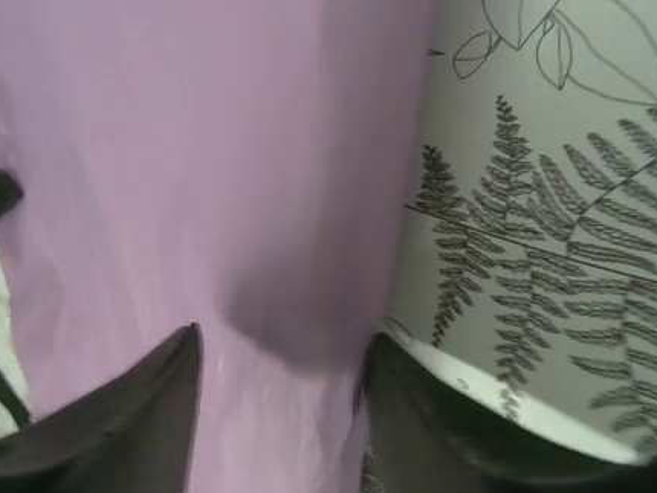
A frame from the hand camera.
Checking: how far is the spot at pixel 243,487 from my camera right now (mm)?
197 mm
distance camera the spot at pixel 252,359
Use mm.
176 mm
What distance separates the spot at pixel 269,118 from the spot at pixel 243,487 (mm)?
123 mm
Can you estimate how far the spot at pixel 236,141 is from the spot at pixel 394,269 (mm)?
53 mm
Where along the depth axis is the spot at pixel 236,141, counting from the camera (mm)?
158 mm
